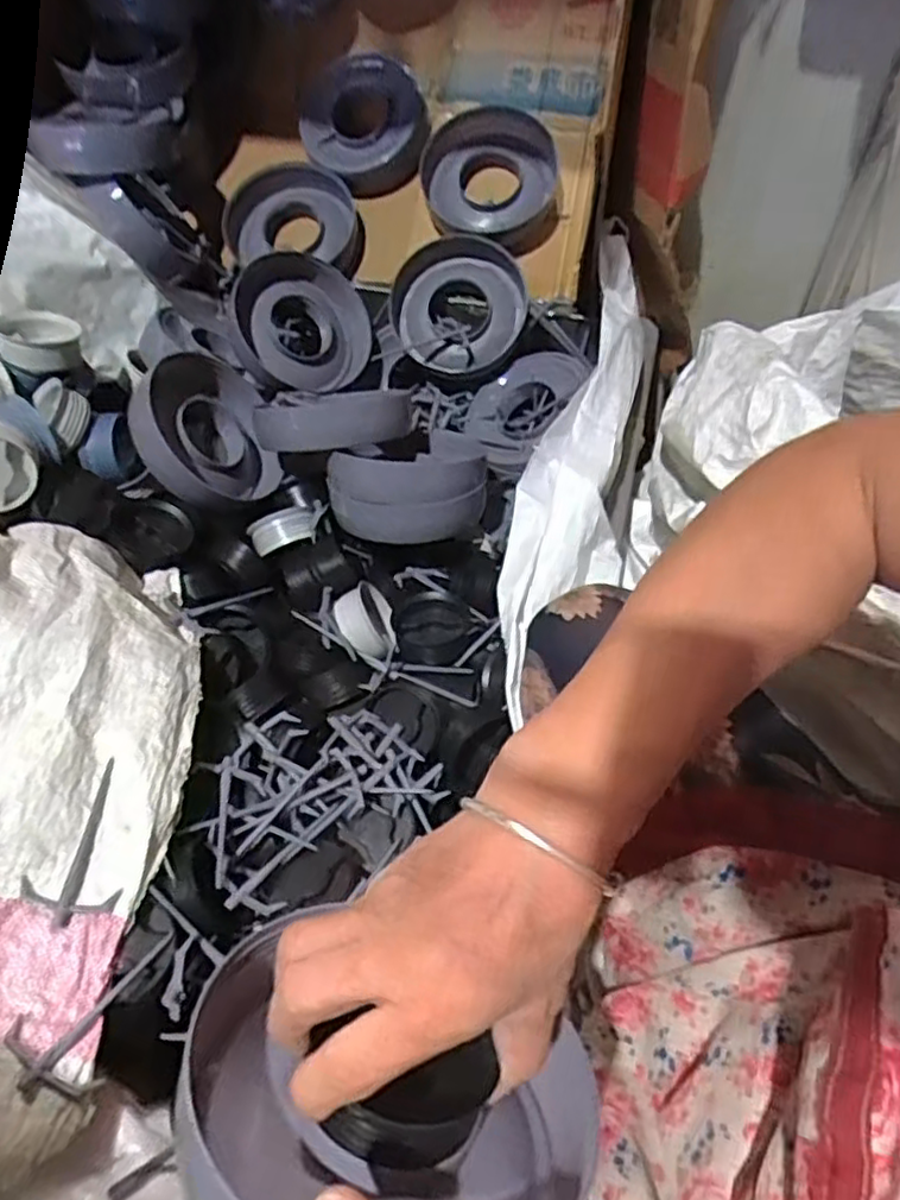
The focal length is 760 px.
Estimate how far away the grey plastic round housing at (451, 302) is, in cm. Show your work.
Endpoints: (459, 235), (459, 388)
Actual span ≈ 17.5 cm
Span in pixels = 388 - 235 = 153 px
Distance = focal length · actual span / span in pixels = 760 · 17.5 / 153 = 86.9 cm
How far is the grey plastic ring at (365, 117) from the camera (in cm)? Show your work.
Endpoints: (365, 52), (365, 199)
Actual span ≈ 17.0 cm
Span in pixels = 199 - 52 = 147 px
Distance = focal length · actual span / span in pixels = 760 · 17.0 / 147 = 87.9 cm
